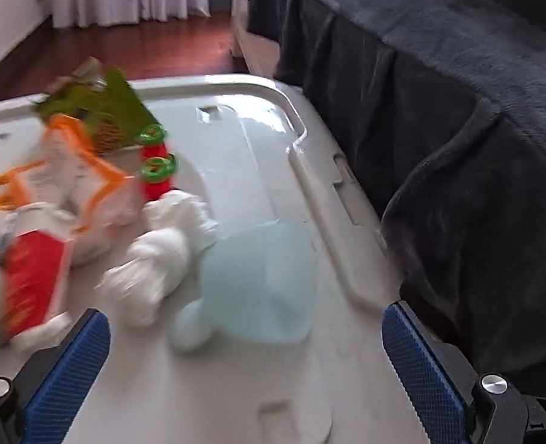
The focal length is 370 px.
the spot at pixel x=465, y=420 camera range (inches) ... 2.5
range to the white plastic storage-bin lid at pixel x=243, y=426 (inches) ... 6.4
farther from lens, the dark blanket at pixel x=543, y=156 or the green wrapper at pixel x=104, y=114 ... green wrapper
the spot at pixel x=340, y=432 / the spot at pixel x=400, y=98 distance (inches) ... 8.4
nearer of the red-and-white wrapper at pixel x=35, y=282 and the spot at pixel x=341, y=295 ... red-and-white wrapper at pixel x=35, y=282
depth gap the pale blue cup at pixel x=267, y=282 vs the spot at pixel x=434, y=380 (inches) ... 3.5
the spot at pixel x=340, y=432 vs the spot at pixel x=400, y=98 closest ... spot at pixel x=340, y=432
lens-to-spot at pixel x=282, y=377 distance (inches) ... 7.2
